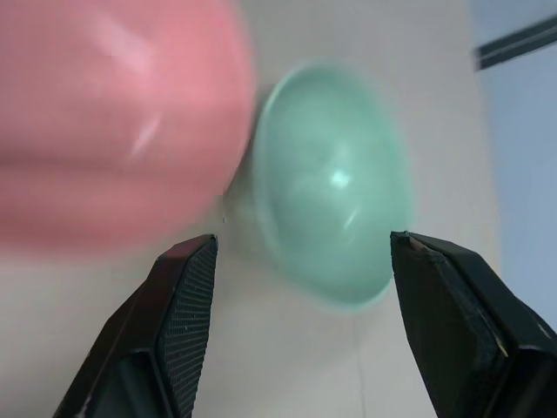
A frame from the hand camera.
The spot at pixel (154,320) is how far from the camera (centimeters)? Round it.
~6 cm.
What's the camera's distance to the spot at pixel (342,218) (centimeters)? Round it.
~26 cm.
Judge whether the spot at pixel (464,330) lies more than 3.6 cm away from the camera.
Yes.
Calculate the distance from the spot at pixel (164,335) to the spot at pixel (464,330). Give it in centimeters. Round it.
~5 cm.
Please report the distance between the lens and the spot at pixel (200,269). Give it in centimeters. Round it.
~8 cm.
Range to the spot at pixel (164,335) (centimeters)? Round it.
~6 cm.
